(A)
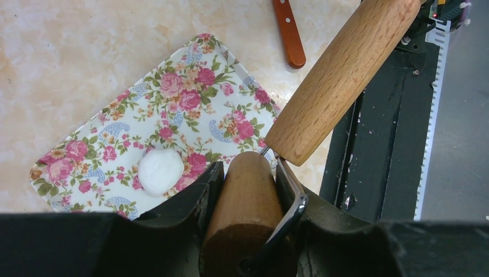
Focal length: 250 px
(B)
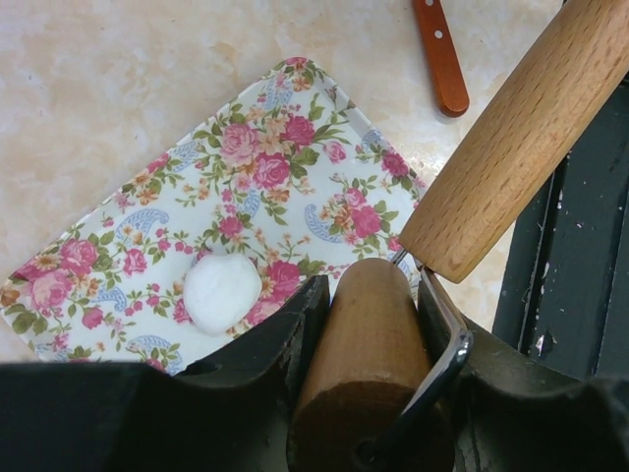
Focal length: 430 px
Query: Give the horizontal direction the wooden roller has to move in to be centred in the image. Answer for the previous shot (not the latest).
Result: Left
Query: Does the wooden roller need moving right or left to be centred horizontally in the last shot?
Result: Left
